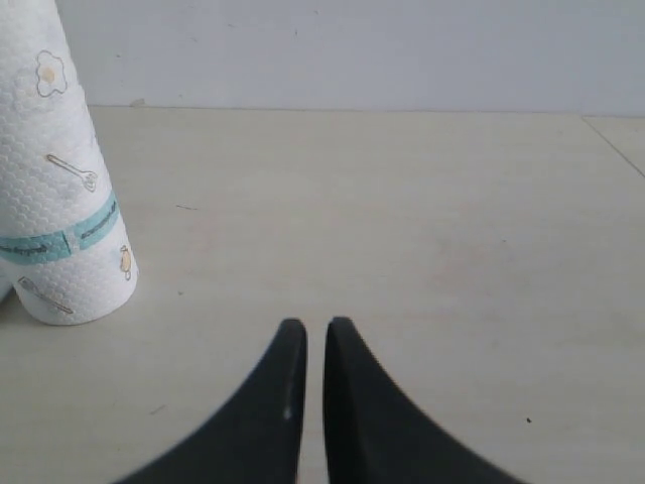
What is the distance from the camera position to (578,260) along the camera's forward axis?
0.420 m

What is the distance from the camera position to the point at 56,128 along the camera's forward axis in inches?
11.21

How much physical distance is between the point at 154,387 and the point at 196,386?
0.025 meters

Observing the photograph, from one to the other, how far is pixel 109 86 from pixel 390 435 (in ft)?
2.262

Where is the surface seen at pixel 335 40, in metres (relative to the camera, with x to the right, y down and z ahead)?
(0.018, -0.224, 0.620)

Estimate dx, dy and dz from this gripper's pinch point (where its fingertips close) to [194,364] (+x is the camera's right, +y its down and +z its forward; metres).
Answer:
(-0.081, 0.061, 0.201)

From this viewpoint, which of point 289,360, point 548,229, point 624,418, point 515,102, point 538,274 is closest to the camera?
point 289,360

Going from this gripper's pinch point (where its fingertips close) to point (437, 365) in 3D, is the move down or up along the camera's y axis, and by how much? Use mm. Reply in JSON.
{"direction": "down", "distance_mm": 62}

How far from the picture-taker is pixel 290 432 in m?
0.074

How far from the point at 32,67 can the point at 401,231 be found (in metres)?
0.304

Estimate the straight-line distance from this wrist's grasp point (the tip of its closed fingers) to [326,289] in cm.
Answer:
26.3

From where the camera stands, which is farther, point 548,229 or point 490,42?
point 490,42

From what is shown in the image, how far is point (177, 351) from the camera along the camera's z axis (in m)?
0.330

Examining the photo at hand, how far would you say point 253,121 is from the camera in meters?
0.644

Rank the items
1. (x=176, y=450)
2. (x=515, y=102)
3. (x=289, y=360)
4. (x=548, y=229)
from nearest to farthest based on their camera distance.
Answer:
(x=176, y=450) < (x=289, y=360) < (x=548, y=229) < (x=515, y=102)

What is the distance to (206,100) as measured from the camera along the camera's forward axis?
670 mm

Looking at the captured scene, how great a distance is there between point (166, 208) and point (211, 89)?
0.820 ft

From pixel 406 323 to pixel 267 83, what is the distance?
0.414 meters

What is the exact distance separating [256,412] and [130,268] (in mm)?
325

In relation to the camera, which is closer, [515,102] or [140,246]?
[140,246]

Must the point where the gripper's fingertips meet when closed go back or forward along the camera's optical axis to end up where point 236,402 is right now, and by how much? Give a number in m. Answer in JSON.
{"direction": "back", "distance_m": 0.041}

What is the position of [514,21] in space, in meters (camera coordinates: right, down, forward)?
(0.233, -0.240, 0.605)

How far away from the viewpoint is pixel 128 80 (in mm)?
655

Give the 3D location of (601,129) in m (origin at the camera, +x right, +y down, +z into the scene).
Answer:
(0.361, -0.118, 0.647)

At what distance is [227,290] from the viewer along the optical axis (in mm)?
378

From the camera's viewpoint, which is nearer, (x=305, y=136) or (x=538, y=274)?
(x=538, y=274)

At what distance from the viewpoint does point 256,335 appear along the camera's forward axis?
0.342 m
